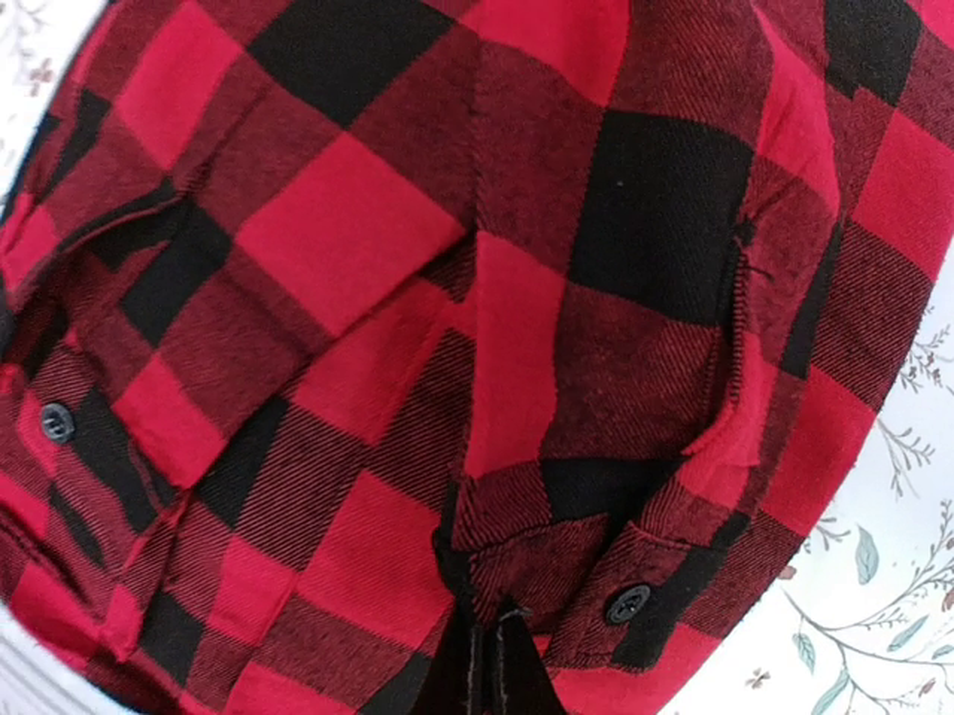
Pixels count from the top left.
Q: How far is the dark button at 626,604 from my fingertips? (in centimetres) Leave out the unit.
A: 3.1
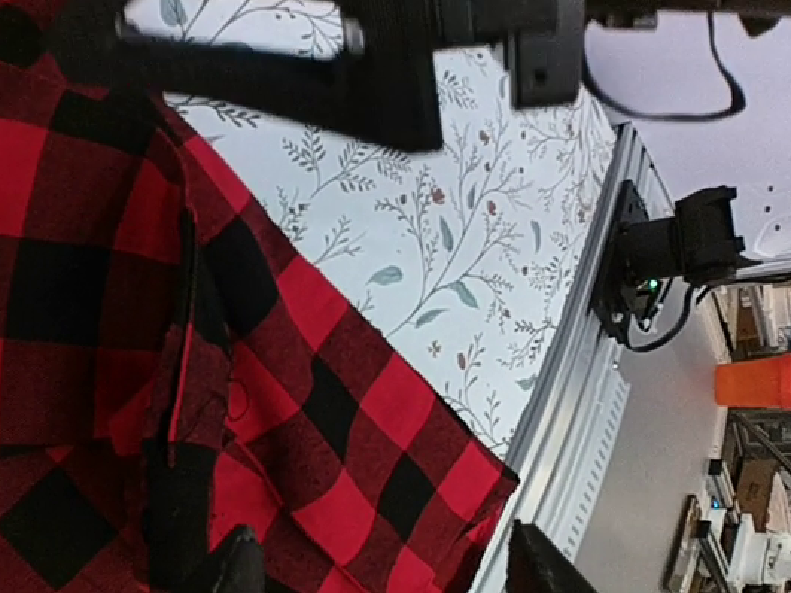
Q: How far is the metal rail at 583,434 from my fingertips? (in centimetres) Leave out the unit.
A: 36.8
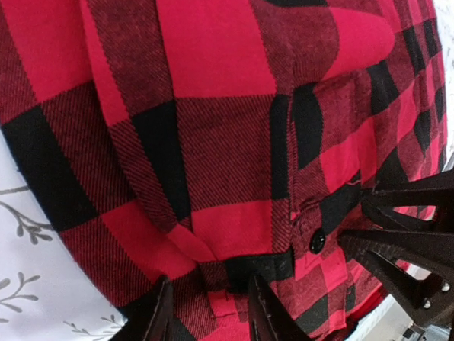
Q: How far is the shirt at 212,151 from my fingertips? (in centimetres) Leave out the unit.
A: 5.3
